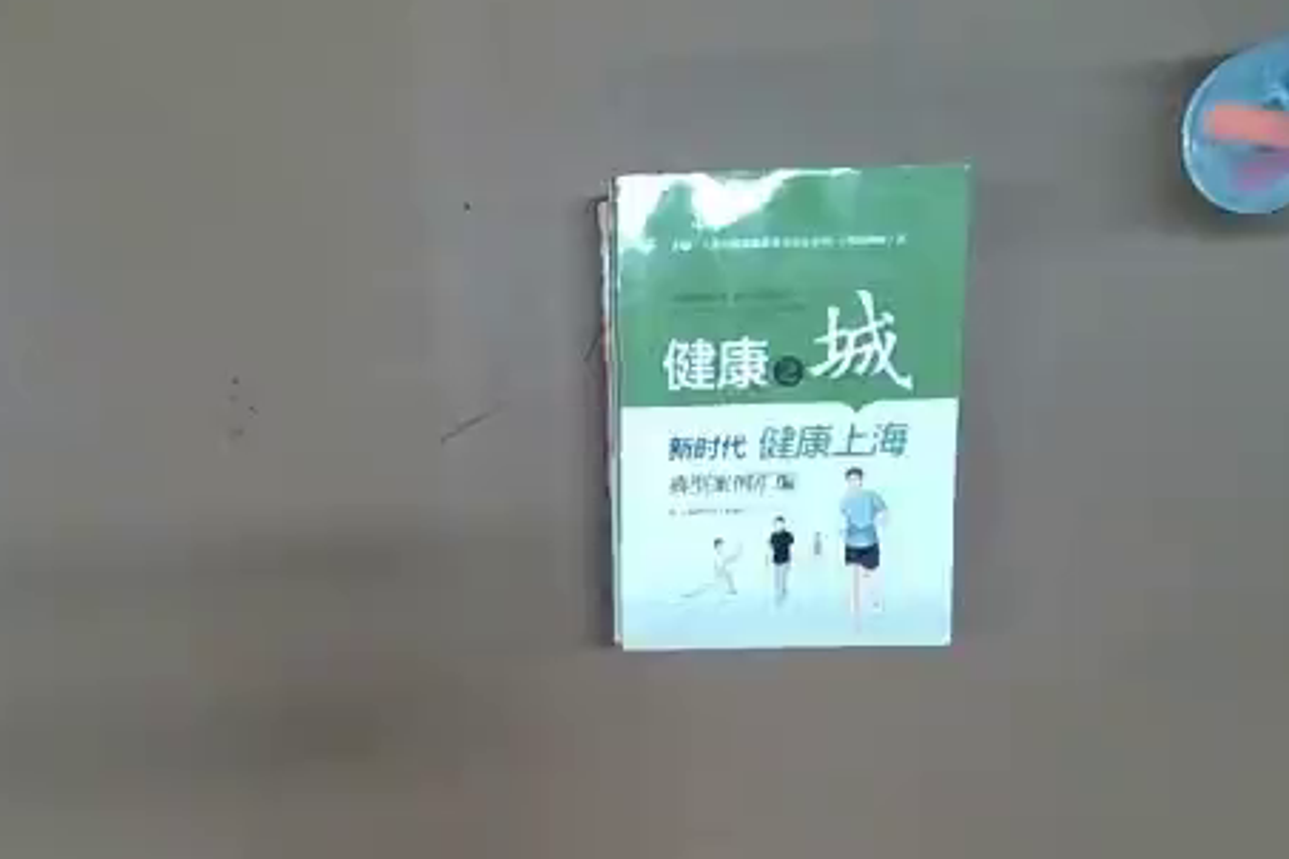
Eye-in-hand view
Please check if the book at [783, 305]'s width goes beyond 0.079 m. Yes
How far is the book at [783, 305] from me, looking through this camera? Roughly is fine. Close to 0.55 m.
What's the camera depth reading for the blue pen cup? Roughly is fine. Its depth is about 0.55 m.
